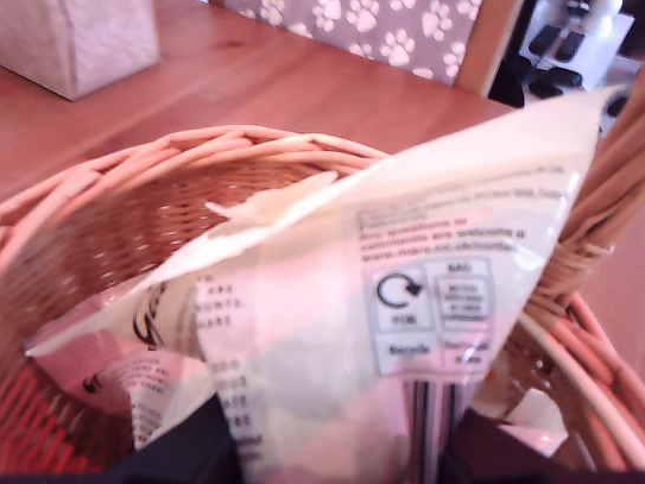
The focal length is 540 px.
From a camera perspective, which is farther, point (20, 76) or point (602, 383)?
point (20, 76)

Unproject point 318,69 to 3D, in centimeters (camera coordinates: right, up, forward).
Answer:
(-0.3, 16.0, 50.4)

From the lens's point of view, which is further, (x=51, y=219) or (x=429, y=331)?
(x=51, y=219)

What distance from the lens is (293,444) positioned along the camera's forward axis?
88 mm

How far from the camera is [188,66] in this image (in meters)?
0.485

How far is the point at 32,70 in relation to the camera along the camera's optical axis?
42.8 cm

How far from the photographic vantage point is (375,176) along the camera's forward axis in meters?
0.107

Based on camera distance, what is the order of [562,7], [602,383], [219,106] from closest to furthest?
[602,383] < [219,106] < [562,7]

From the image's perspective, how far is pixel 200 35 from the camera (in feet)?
1.752

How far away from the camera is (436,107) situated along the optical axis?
1.540ft

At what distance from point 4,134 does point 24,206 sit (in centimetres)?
26.8

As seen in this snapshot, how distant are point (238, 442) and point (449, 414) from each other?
0.036 m

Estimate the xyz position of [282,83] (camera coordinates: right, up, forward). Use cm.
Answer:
(-3.6, 14.0, 47.8)

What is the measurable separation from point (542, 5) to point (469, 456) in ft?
5.751

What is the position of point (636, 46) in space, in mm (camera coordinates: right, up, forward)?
(1262, 784, 2215)

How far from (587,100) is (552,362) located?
75 mm

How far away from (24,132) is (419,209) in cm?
37.9

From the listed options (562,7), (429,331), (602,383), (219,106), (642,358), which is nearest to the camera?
(429,331)

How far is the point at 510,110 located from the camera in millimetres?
479

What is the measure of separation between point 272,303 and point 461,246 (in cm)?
3.4

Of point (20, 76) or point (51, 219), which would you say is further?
point (20, 76)

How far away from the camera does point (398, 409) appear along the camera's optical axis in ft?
0.286

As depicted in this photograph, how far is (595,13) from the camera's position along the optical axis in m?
1.514
